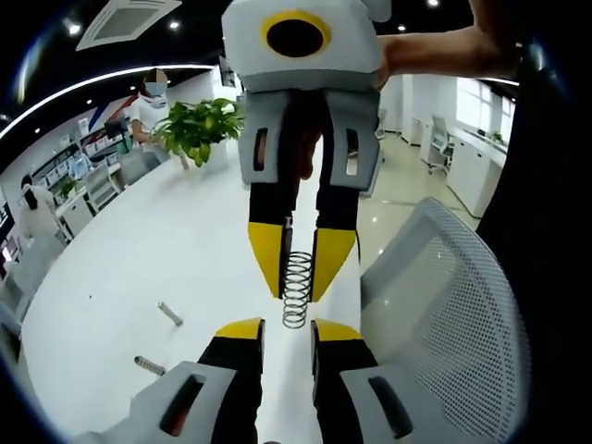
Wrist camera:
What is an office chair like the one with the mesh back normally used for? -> It is used for sitting on, usually while working at a desk.
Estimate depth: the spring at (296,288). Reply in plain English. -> Roughly 11.5 cm from the viewpoint.
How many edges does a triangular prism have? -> A triangular prism has nine edges.
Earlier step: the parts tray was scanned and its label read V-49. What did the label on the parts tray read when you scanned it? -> It read V-49.
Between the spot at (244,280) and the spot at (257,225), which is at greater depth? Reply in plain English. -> The spot at (244,280) is more distant.
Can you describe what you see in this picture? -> A coiled metal spring is held between yellow-tipped gripper fingers above a white table in an office, with a second pair of yellow-tipped jaws below it and small metal parts on the table.
